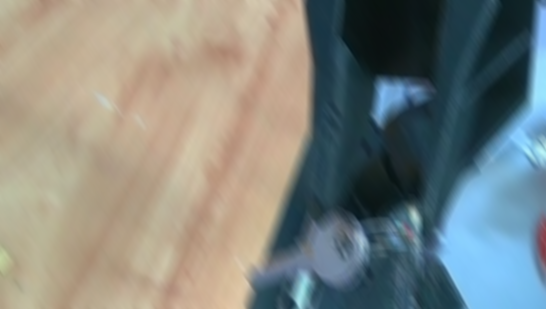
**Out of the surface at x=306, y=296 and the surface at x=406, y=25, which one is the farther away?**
surface at x=306, y=296

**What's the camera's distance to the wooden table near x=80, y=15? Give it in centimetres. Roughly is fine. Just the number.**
60

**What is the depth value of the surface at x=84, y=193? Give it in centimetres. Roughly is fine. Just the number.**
52

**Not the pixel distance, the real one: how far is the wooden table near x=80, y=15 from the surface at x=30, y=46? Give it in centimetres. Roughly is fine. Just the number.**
6

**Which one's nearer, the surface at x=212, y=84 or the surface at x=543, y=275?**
surface at x=212, y=84

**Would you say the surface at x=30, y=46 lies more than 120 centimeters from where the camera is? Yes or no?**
No.

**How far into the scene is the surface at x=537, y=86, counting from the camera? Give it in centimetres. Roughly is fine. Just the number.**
52

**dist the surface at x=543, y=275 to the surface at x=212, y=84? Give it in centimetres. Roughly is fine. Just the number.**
48

